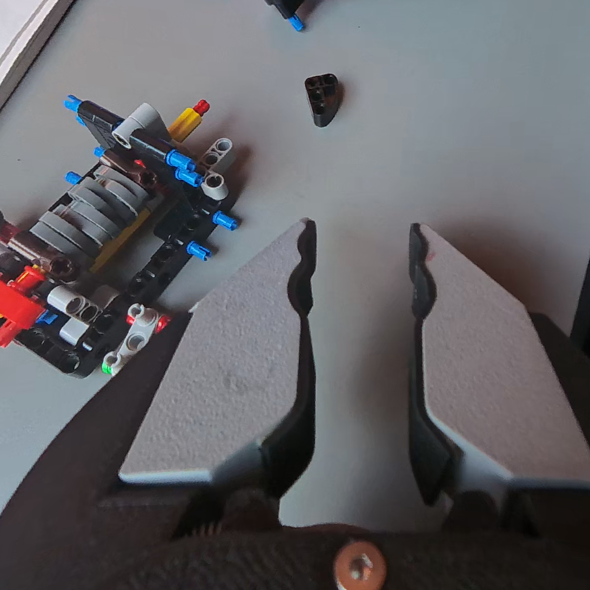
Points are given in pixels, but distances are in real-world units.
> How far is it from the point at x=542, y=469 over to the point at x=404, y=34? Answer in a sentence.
Taking depth into account, the point at x=542, y=469 and the point at x=404, y=34 are 221 mm apart.
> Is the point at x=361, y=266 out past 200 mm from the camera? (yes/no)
no
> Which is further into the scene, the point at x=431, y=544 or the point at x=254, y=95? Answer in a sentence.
Given the point at x=431, y=544 and the point at x=254, y=95, the farther one from the lens is the point at x=254, y=95.
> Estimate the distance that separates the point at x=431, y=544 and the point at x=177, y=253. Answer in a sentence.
The direct distance between the point at x=431, y=544 and the point at x=177, y=253 works out to 144 mm.
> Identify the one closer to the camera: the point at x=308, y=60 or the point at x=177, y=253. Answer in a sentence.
Between the point at x=177, y=253 and the point at x=308, y=60, the nearer to the camera turns out to be the point at x=177, y=253.
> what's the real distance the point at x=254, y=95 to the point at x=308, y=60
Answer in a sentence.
As the crow flies, the point at x=254, y=95 to the point at x=308, y=60 is 34 mm.
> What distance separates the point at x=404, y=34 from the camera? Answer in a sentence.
The point at x=404, y=34 lies at roughly 210 mm from the camera.
